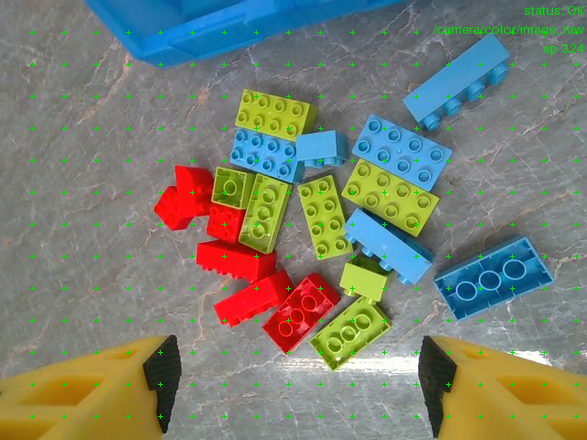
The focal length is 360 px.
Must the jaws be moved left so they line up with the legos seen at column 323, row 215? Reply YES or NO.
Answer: NO
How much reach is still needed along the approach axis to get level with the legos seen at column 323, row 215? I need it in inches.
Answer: About 8in.
